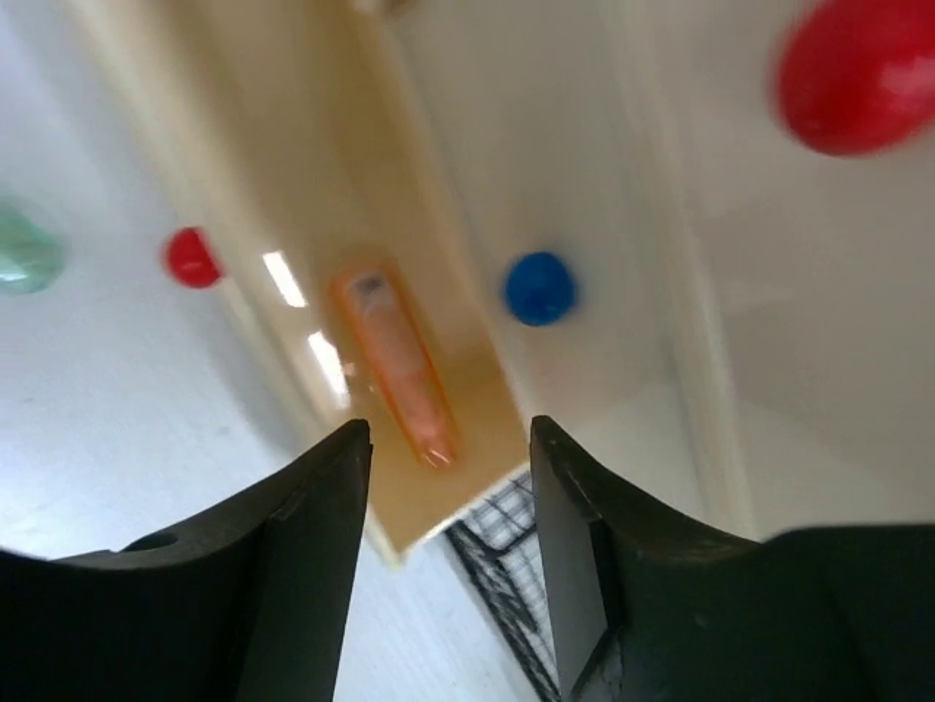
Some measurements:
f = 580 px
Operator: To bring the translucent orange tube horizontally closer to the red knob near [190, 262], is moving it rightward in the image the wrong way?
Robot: yes
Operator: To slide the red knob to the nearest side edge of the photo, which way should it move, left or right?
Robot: left
